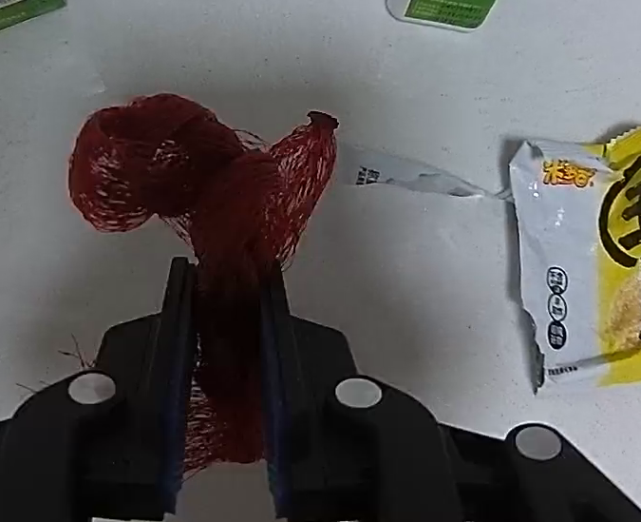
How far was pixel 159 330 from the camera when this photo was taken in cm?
9.1

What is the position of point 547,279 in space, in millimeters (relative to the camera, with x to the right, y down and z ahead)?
(80, 9, 196)

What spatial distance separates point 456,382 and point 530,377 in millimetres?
29

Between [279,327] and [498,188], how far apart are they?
140mm

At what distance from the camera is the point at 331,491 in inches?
2.76

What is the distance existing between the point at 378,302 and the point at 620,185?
10.2cm

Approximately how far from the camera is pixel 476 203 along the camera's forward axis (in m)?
0.207

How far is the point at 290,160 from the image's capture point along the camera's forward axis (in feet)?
0.383

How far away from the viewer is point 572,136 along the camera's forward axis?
0.217 m

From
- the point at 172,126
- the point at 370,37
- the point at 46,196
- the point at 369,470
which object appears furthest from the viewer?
the point at 370,37

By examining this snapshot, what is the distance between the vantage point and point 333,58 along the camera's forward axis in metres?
0.211

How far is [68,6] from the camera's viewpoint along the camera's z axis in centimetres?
20.2

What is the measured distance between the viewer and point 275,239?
4.43 inches

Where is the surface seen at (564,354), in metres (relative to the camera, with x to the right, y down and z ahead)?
(0.084, 0.035, 0.190)

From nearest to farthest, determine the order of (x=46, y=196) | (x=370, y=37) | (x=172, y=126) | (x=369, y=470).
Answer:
(x=369, y=470) < (x=172, y=126) < (x=46, y=196) < (x=370, y=37)

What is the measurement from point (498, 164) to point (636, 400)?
0.360 ft

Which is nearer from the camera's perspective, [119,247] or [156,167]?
[156,167]

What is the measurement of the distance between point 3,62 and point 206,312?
157mm

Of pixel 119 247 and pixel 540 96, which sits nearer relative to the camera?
pixel 119 247

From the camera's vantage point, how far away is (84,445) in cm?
6.9

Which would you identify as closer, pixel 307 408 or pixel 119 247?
pixel 307 408

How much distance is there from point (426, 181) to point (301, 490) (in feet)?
0.501

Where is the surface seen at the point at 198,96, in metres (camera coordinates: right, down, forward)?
(-0.043, -0.059, 0.202)
